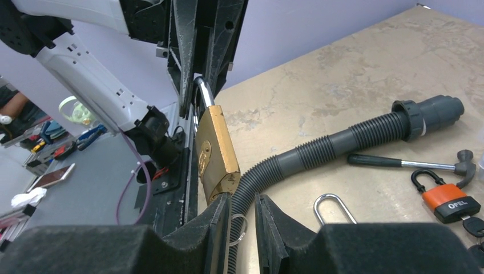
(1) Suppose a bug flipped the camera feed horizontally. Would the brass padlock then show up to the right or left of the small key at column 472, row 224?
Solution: right
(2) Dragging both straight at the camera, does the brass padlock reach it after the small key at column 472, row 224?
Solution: no
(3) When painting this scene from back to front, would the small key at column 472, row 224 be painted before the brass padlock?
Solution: yes
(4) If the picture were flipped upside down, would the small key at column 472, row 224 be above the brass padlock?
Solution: yes
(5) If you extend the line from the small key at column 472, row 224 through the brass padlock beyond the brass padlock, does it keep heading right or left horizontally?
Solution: left
